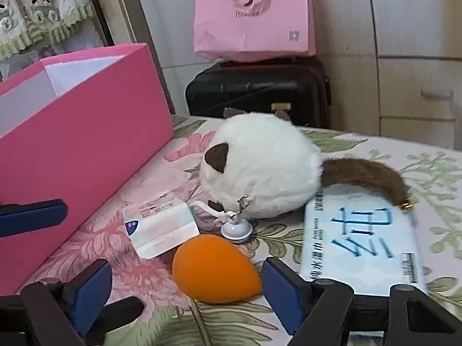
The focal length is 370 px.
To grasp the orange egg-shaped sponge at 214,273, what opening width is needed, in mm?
43

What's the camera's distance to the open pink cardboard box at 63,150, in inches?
11.2

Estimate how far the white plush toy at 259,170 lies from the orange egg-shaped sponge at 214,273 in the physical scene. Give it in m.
0.071

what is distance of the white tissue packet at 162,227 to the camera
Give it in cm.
21.9

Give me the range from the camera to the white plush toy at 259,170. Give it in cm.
22.8

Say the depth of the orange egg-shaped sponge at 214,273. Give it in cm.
20.4

